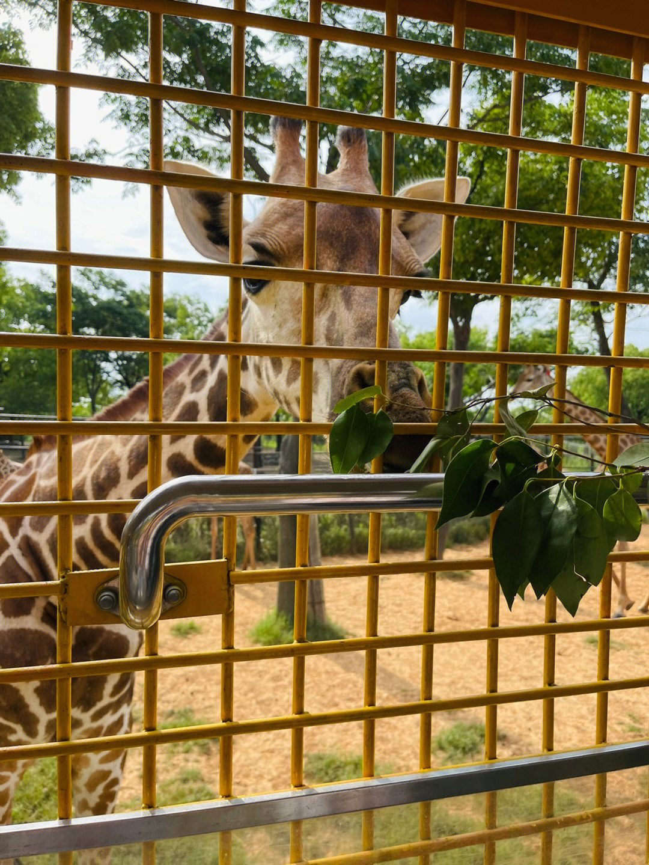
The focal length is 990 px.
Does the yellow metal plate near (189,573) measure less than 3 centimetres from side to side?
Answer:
no
